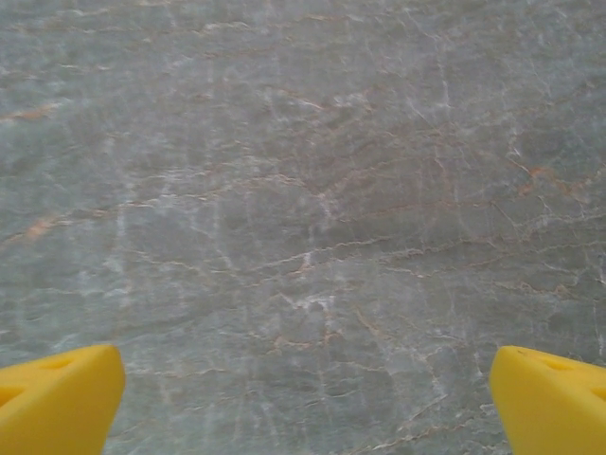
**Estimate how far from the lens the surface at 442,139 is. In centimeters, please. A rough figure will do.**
around 27 cm

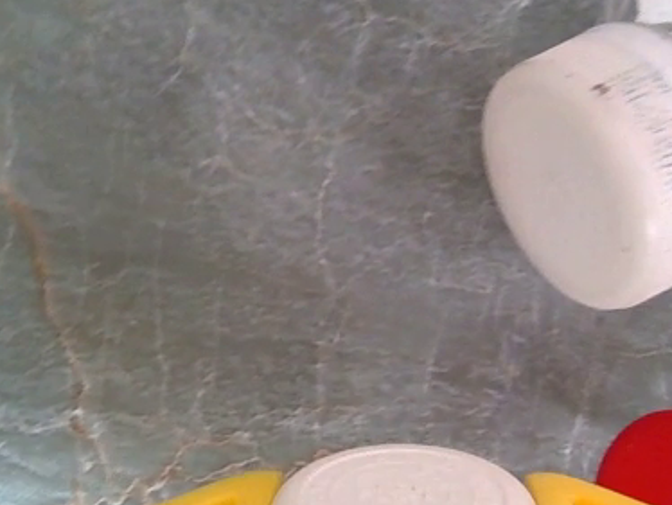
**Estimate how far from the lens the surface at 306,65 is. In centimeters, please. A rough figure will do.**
around 11 cm

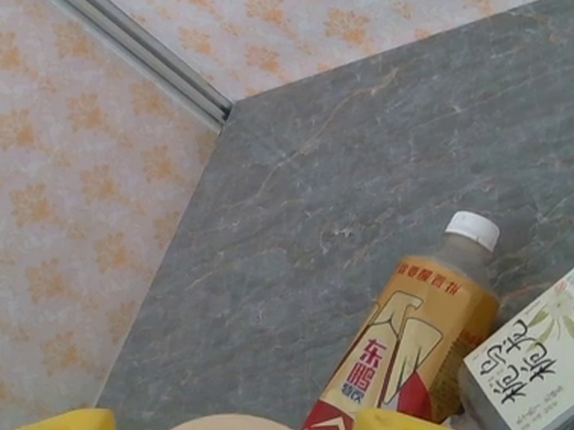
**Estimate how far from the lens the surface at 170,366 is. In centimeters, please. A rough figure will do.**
around 60 cm

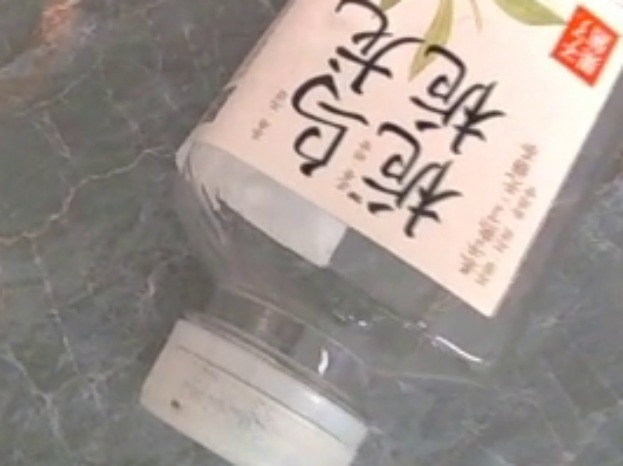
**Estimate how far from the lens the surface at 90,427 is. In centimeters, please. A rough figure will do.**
around 19 cm

